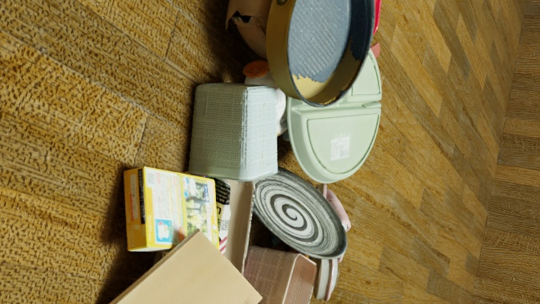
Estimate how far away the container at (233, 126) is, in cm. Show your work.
Endpoints: (233, 83), (233, 180)
Actual size ≈ 12.0 cm
Size in pixels = 180 − 83 = 97 px
Focal length ≈ 750 px
Distance = focal length × actual size ÷ size in pixels = 750 × 12.0 ÷ 97 = 92.8 cm
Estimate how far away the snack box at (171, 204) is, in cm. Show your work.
Endpoints: (125, 209), (216, 209)
Actual size ≈ 10.4 cm
Size in pixels = 216 − 125 = 91 px
Distance = focal length × actual size ÷ size in pixels = 750 × 10.4 ÷ 91 = 85.7 cm
